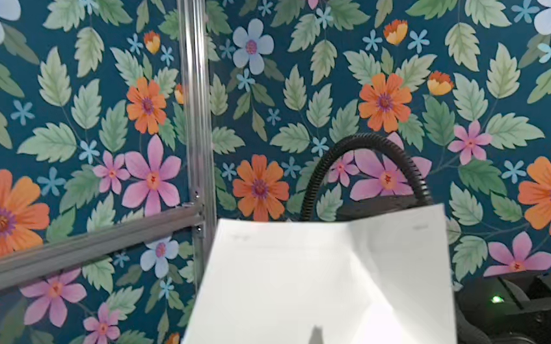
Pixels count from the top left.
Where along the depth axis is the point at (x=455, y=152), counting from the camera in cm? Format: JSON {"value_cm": 66}
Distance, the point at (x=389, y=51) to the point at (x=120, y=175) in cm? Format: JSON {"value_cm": 47}
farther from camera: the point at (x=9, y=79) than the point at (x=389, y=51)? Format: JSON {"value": false}
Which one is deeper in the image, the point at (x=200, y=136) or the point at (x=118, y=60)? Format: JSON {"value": "point at (x=200, y=136)"}
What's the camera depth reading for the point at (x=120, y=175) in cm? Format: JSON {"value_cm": 75}
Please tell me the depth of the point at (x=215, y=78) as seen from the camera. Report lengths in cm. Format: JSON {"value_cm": 87}
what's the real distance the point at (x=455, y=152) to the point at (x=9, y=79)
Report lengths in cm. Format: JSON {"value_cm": 61}
